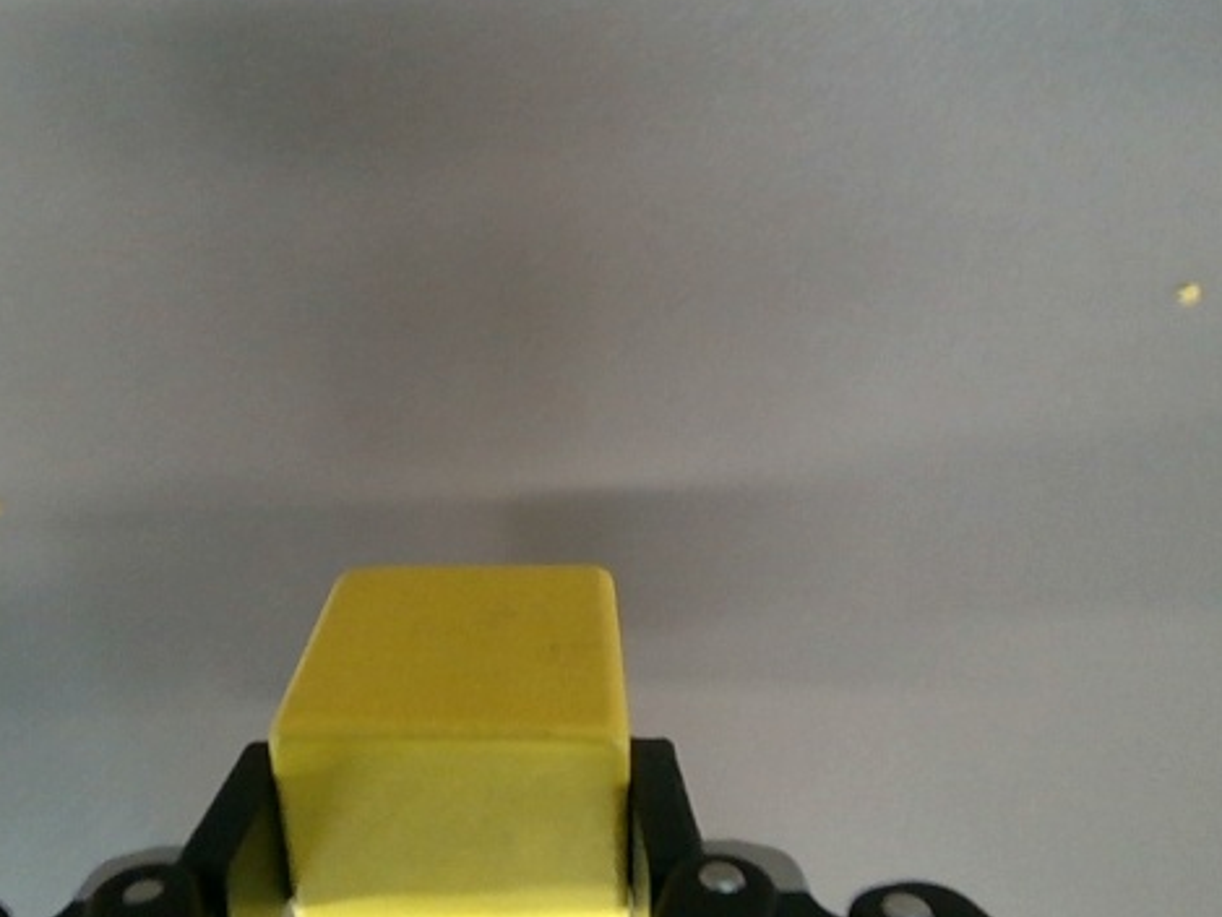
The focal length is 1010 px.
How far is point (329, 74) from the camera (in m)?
0.18
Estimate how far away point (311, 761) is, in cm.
13.9
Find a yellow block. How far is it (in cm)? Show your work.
Location: (452, 722)
Endpoints: (280, 782), (626, 782)
Apparent size = 626 - 280 = 346 px
Actual size ~ 4.8 cm
Distance = focal length * actual size / apparent size = 1010 * 4.8 / 346 = 14.0 cm
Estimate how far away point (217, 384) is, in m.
0.21
